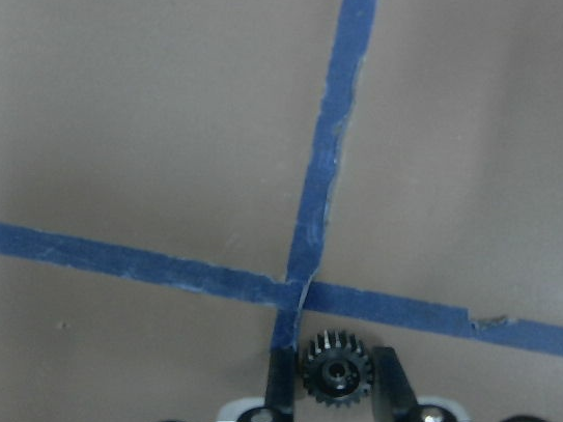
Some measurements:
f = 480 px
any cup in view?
No, no cup here.
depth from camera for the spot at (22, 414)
6.3 inches.
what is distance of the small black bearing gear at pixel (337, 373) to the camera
5.8 inches.
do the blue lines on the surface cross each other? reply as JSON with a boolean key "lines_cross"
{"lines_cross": true}
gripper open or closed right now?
It's partly open, with its fingers apart on either side of a dark gear.
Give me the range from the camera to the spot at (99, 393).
6.3 inches.
